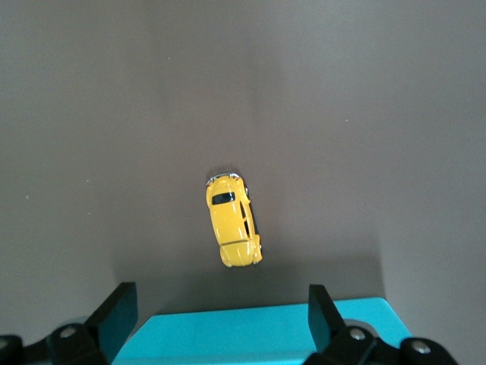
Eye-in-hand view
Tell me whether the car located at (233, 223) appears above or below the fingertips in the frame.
Above.

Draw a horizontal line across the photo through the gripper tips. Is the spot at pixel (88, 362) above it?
No.

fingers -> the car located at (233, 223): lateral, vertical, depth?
0.000 metres to the right, 0.000 metres up, 0.151 metres forward.

